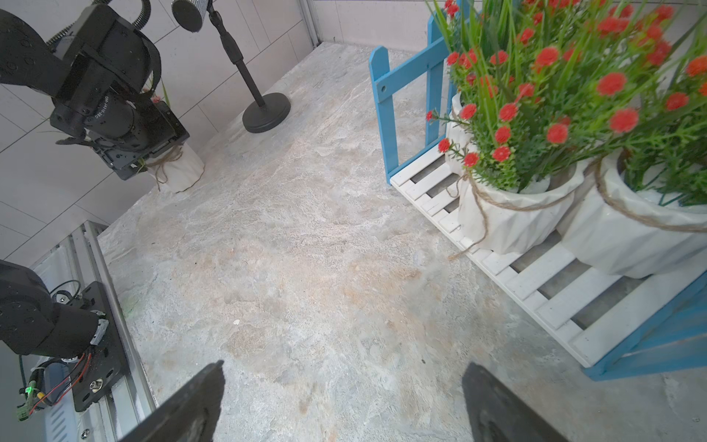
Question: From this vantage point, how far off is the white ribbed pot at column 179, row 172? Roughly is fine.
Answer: 51 centimetres

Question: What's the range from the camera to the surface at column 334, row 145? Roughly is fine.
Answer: 47 centimetres

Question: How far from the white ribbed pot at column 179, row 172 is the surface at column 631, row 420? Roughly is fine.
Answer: 69 centimetres

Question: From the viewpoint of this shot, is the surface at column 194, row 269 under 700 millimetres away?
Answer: yes

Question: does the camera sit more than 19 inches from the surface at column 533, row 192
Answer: no

